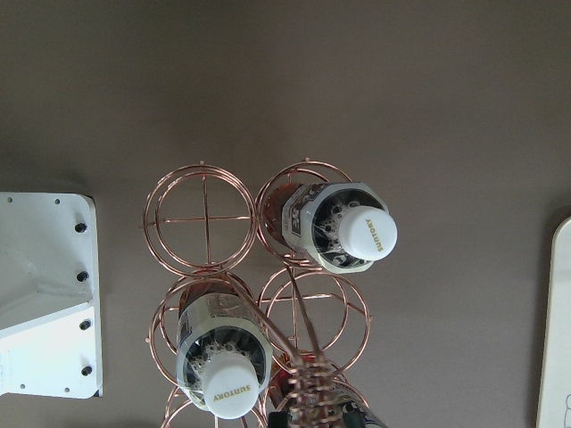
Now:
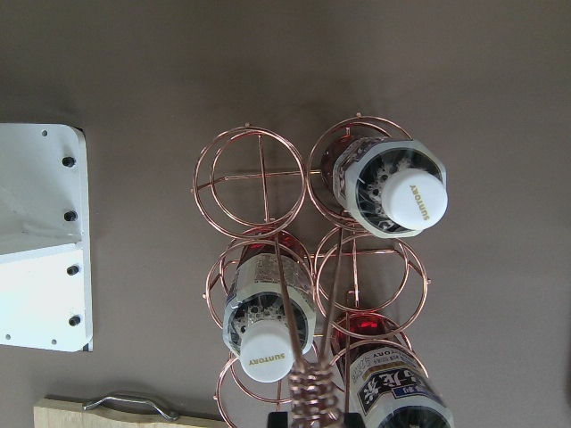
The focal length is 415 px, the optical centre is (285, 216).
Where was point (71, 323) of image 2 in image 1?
[84, 373]
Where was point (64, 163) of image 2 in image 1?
[77, 229]
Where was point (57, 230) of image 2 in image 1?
[70, 288]
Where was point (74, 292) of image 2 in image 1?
[86, 345]
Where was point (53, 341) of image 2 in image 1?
[66, 390]
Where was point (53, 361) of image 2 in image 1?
[65, 407]
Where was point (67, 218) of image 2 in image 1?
[79, 279]
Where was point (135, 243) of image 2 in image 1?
[142, 299]
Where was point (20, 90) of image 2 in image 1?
[33, 161]
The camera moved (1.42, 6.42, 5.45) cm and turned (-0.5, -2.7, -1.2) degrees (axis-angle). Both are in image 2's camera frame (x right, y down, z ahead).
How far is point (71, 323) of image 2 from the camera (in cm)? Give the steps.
Match in image 1: (84, 373)
Lens distortion: small
Without the rotation = (84, 373) rotated by (0.5, 2.7, 1.2) degrees = (105, 362)
Disparity in y = 362 - 323 = 39 px
Pixels from centre = 362 - 216 = 146 px
Depth = (focal length * move down - pixels from centre * move ahead) / disparity = (415 * 6.42 - 146 * 5.45) / 39 = (2664.3 - 795.7) / 39 = 1868.6 / 39 = 47.9 cm
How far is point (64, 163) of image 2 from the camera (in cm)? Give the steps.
Match in image 1: (77, 229)
Lens distortion: small
Without the rotation = (77, 229) rotated by (0.5, 2.7, 1.2) degrees = (101, 221)
Disparity in y = 221 - 163 = 58 px
Pixels from centre = 221 - 216 = 5 px
Depth = (focal length * move down - pixels from centre * move ahead) / disparity = (415 * 6.42 - 5 * 5.45) / 58 = (2664.3 - 27.25) / 58 = 2637.05 / 58 = 45.5 cm
